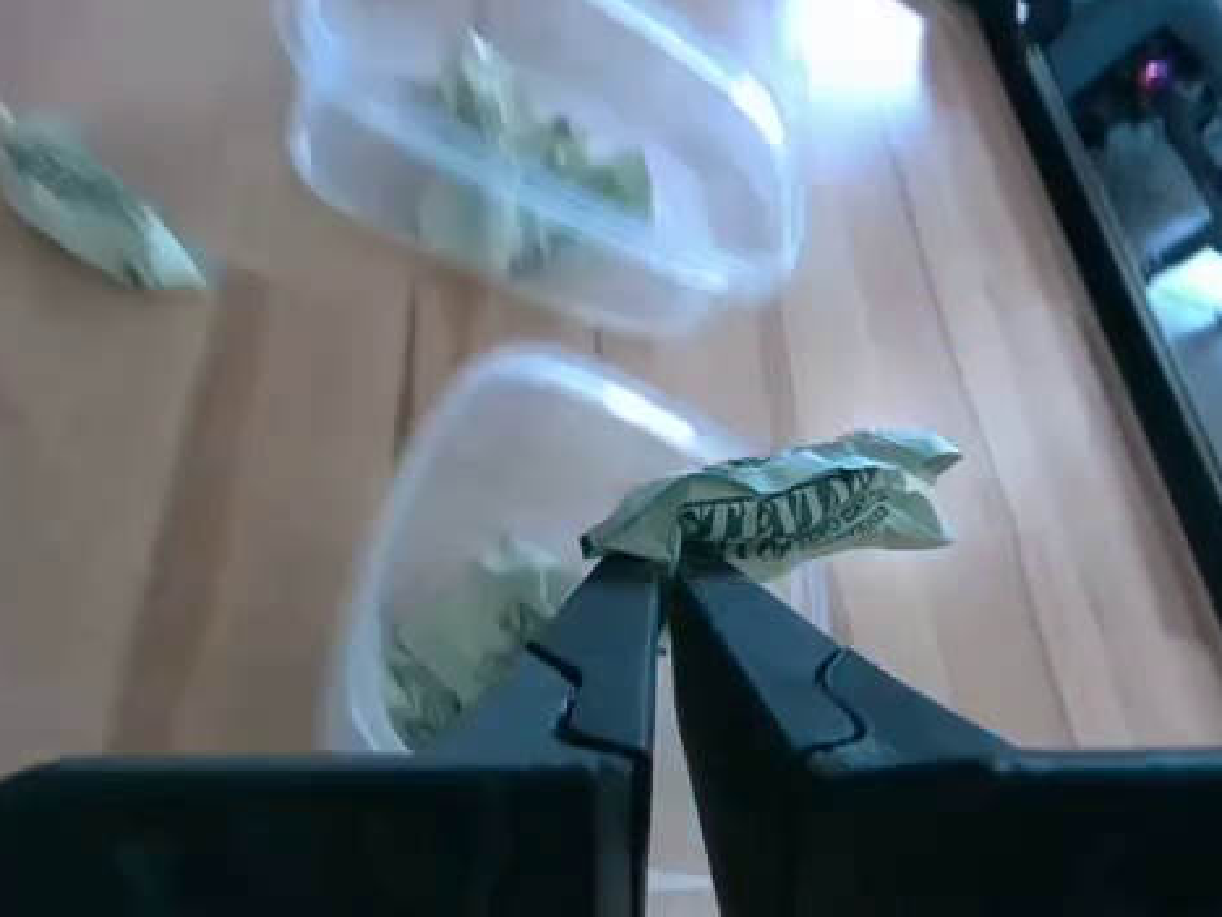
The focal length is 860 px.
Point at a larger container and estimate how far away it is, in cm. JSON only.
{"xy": [646, 84], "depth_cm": 27.8}
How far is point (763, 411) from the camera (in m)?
0.270
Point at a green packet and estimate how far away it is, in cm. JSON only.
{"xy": [802, 502], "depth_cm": 11.0}
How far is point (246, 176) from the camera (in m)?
0.209
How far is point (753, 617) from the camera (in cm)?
8.4
